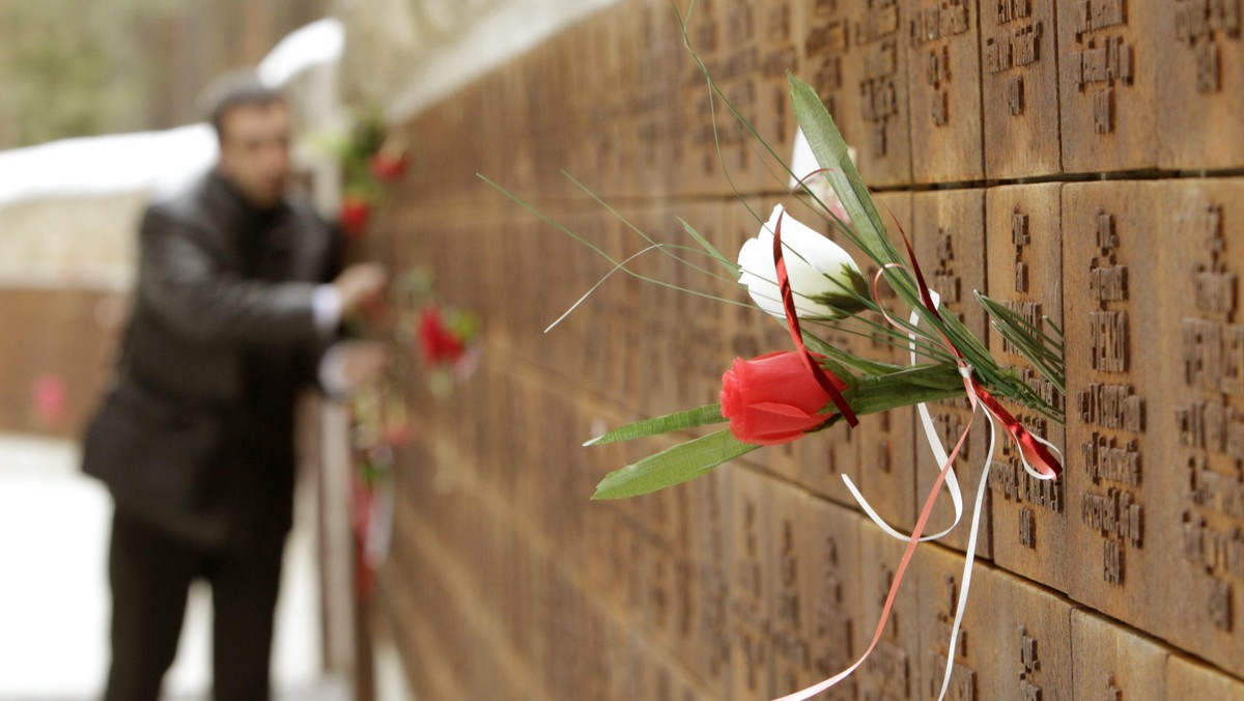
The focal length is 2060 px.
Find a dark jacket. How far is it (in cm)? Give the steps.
Pixel: (214, 365)
Opposite edges: (185, 537), (244, 200)
Size in the image = √((244 - 185)² + (537 - 200)²) = 342 px
Real size ≈ 72.0 cm
Depth = focal length · real size / size in the image = 2060 · 72.0 / 342 = 433.7 cm
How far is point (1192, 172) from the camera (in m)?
1.26
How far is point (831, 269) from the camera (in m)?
1.39
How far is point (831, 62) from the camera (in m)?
1.75
